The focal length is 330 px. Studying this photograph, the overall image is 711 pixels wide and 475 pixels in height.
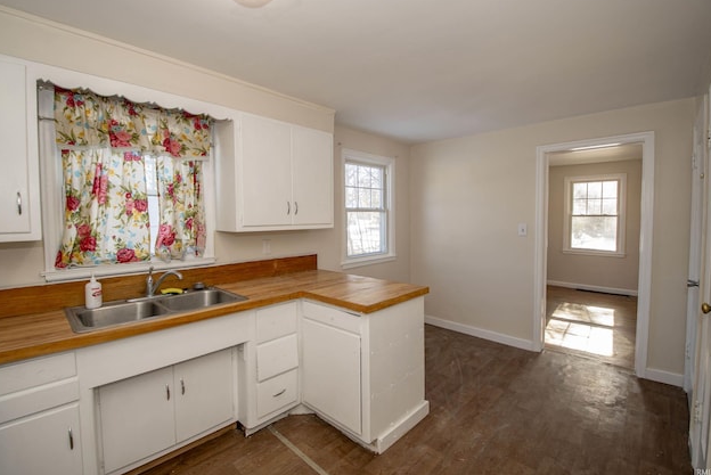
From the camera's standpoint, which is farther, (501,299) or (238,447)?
(501,299)

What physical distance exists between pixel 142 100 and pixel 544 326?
4.00m

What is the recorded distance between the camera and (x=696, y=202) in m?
2.45

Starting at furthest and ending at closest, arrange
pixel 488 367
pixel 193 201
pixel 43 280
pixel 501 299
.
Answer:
1. pixel 501 299
2. pixel 488 367
3. pixel 193 201
4. pixel 43 280

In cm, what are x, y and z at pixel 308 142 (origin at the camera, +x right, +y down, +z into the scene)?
(-39, -77, 270)

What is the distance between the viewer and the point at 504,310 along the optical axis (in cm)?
366

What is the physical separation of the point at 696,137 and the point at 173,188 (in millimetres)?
3789

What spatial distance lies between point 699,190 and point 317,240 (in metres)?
2.97

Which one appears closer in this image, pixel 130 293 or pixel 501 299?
pixel 130 293

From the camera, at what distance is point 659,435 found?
2.12 meters

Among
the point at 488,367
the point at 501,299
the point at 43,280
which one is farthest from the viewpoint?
the point at 501,299

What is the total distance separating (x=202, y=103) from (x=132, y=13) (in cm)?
64

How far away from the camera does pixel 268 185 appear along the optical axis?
8.03ft

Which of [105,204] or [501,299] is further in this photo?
[501,299]

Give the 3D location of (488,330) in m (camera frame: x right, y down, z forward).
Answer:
(1.51, 1.06, 3.78)

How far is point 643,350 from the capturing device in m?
2.88

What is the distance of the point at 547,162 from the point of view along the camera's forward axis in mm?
3435

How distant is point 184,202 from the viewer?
89.7 inches

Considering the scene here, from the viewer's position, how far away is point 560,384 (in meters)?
2.75

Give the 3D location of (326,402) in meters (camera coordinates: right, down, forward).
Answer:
(-0.19, 1.07, 2.14)

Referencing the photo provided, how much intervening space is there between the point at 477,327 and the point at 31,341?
3786 mm

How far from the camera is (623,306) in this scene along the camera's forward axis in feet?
16.5

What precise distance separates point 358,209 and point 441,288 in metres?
1.49
